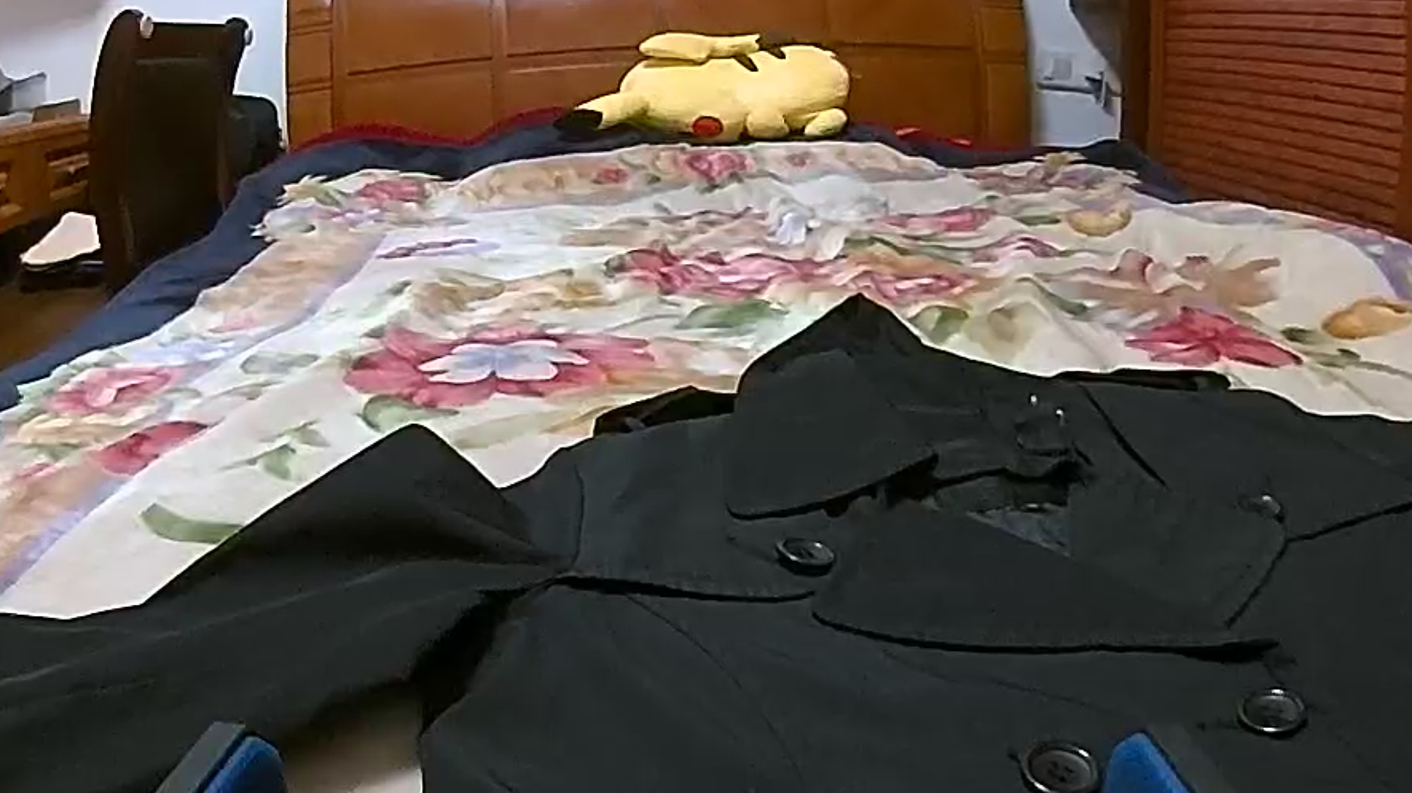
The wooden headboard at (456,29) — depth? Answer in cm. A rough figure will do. 165
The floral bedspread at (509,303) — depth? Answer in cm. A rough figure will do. 81
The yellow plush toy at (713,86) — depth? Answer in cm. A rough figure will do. 154
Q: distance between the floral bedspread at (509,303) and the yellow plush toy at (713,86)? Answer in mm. 896
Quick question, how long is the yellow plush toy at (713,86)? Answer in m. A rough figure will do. 0.38
